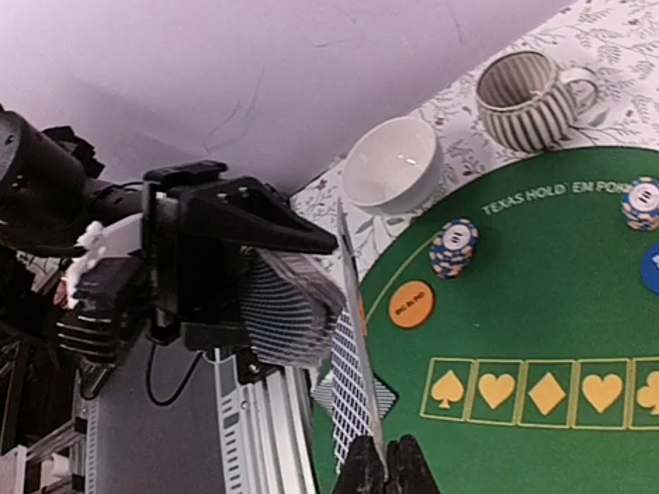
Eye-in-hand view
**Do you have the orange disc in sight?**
Yes.

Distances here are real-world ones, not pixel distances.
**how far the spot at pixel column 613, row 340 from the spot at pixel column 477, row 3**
18.9 inches.

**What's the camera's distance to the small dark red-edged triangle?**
No small dark red-edged triangle visible.

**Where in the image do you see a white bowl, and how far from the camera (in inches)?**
column 394, row 163, 21.1 inches

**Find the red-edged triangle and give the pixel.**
Red-edged triangle not visible.

